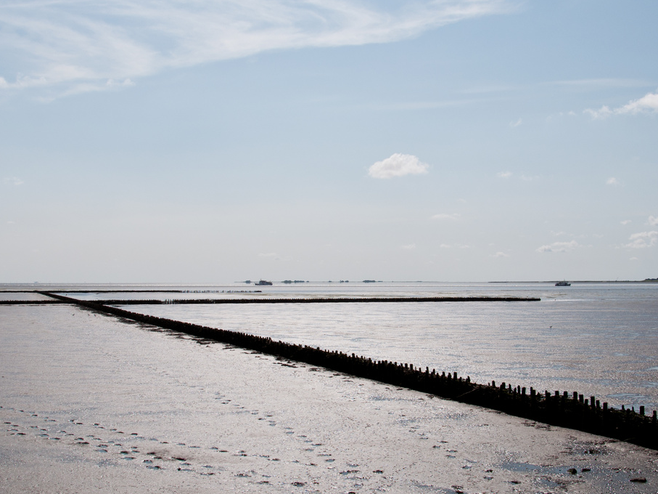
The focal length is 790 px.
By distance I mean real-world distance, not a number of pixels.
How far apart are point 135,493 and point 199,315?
66.3 metres

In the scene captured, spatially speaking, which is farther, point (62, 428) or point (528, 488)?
point (62, 428)

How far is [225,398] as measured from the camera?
68.7 ft

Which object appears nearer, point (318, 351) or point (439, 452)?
point (439, 452)

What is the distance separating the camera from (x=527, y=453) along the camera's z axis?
45.8 ft

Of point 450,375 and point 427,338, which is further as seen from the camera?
point 427,338

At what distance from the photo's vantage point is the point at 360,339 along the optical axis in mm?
45687

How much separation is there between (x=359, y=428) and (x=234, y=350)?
799 inches

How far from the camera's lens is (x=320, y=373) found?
27.4 meters

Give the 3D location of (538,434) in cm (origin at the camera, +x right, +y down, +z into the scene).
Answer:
(432, 386, 1587)

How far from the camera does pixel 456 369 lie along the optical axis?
94.5ft

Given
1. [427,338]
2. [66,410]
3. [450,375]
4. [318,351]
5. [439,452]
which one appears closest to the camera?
[439,452]

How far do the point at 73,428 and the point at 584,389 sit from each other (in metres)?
14.3

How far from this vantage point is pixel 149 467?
41.8ft

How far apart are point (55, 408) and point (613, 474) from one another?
12.9m

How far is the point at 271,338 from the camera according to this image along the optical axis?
45.6m

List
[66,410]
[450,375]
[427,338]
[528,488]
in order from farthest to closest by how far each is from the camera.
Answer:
[427,338] > [450,375] > [66,410] > [528,488]

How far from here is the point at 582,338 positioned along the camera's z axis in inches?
1702

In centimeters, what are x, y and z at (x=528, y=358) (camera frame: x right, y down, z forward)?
(837, 469, 3239)

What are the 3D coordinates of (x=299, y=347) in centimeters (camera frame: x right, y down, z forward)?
(-122, 424, 3307)

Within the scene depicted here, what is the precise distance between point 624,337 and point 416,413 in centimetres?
2912

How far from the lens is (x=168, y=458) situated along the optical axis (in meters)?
13.5

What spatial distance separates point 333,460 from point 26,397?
10958 millimetres
